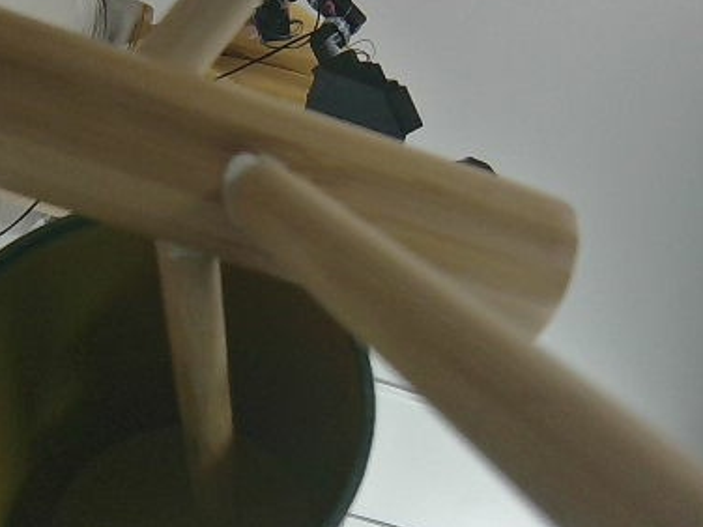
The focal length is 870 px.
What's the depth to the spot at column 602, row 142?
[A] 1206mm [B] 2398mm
B
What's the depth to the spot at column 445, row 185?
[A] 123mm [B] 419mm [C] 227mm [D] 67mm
A
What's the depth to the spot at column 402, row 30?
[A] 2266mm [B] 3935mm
A
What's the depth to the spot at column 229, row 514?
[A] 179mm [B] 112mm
A
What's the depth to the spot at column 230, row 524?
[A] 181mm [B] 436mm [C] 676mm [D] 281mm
A
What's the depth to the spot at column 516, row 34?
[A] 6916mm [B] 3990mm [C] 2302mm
C
